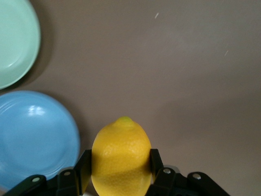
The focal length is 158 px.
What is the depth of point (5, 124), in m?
0.306
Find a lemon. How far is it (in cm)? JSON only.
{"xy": [121, 157], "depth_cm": 12.9}
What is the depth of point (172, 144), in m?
0.334
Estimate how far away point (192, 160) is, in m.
0.338
